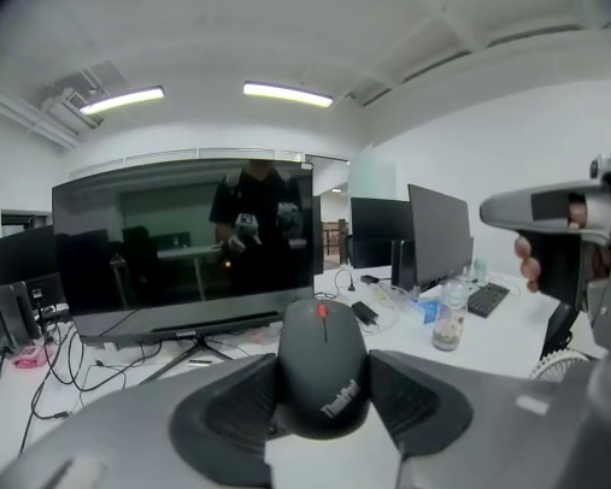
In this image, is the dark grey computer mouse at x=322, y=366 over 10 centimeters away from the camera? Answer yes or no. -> No
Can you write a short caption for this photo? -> A gripper holds a computer mouse above a white office desk with monitors and tangled cables.
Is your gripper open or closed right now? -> Closed around an object
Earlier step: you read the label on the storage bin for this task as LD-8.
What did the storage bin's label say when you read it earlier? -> LD-8
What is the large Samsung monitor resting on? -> The large Samsung monitor is standing on the white desk.
